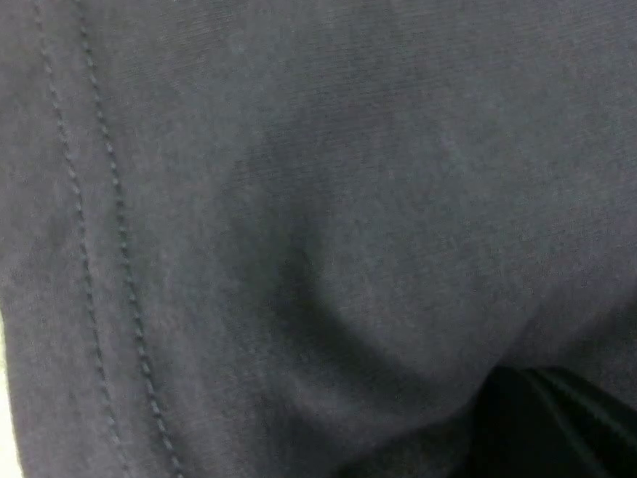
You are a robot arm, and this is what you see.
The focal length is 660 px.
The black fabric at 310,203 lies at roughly 10.0 cm from the camera.
